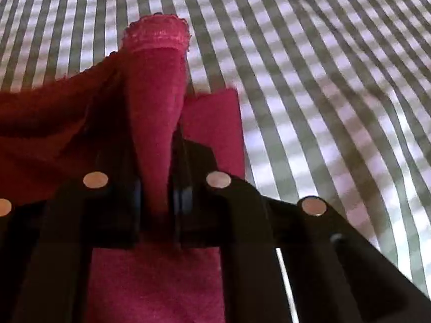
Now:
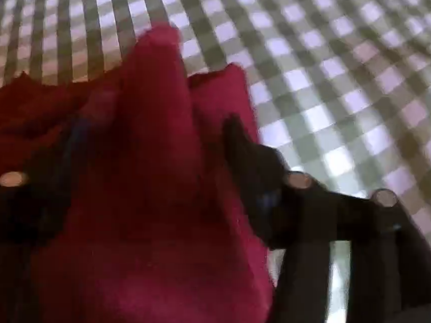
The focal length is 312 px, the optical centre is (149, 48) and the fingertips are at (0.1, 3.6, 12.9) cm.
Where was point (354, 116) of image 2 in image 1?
[313, 135]
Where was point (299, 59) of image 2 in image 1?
[279, 90]
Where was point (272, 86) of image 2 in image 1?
[256, 107]
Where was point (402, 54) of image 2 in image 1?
[360, 95]
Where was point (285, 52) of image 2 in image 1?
[269, 84]
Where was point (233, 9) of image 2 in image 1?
[235, 48]
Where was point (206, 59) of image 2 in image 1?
[210, 83]
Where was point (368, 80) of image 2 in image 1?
[329, 111]
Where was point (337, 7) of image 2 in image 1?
[315, 56]
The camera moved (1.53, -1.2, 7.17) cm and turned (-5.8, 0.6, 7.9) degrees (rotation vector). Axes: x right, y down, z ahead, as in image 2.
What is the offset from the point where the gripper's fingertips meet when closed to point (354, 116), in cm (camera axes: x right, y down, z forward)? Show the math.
Same point in image 1: (313, 135)
Lens distortion: too large to triangulate
Estimated depth ≈ 15.1 cm
Right of the camera ≈ 12.0 cm
Down from the camera ≈ 4.0 cm
Offset = (right, down, depth) - fingertips = (12.0, 4.0, 15.1) - (0.1, 3.6, 12.9) = (11.9, 0.4, 2.2) cm
Is that point where the fingertips would close? no
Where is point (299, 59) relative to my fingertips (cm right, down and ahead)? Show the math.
Same point in image 1: (279, 90)
Lens distortion: large, but it has little effect on this depth
Without the rotation = (279, 90) rotated by (5.8, -0.6, -7.9) degrees = (277, 40)
Shift in x = 277 - 299 = -22 px
Pixels from centre = 277 - 149 = 128 px
Depth = (focal length × move right - pixels from centre × move ahead) / shift = (312 × 1.53 - 128 × 7.17) / (-22) = (477.36 - 917.76) / (-22) = -440.4 / (-22) = 20.0 cm
Right of the camera ≈ 10.5 cm
Down from the camera ≈ 0.8 cm
Offset = (right, down, depth) - fingertips = (10.5, 0.8, 20.0) - (0.1, 3.6, 12.9) = (10.4, -2.8, 7.1) cm
Is that point where the fingertips would close? no
